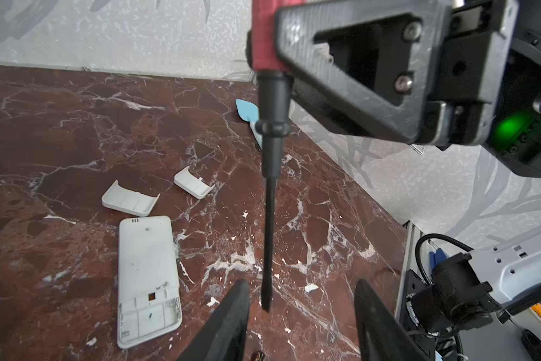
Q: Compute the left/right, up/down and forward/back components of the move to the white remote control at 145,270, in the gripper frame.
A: Left by 171 millimetres; down by 115 millimetres; forward by 109 millimetres.
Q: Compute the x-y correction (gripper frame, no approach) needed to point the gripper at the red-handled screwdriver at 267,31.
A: Left by 12 millimetres; up by 94 millimetres.
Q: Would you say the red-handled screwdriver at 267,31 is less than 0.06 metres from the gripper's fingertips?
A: No.
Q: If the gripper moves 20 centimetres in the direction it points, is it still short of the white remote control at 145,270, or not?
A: No.
